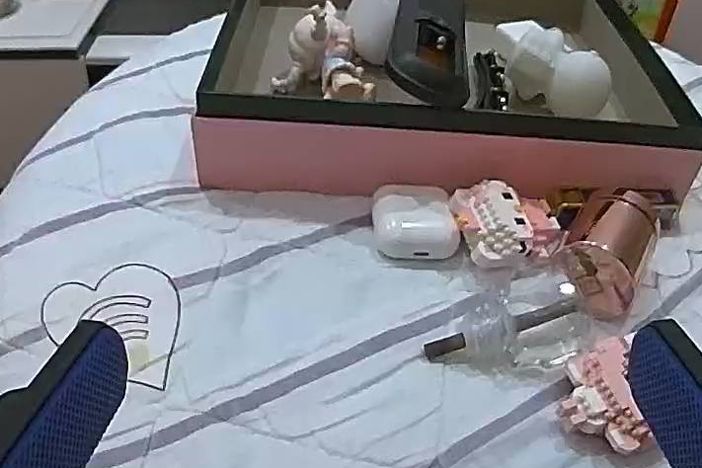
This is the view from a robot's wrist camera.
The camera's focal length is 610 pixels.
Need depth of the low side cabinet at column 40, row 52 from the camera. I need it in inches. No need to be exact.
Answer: 38in.
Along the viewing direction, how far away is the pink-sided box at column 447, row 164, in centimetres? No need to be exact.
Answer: 31cm.
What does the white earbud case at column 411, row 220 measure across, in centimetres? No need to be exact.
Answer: 4cm.
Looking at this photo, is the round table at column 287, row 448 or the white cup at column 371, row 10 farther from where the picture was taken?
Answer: The white cup.
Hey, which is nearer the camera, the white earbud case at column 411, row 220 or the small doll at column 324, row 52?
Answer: The white earbud case.
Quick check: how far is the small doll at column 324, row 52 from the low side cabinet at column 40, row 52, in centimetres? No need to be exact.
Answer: 81cm.
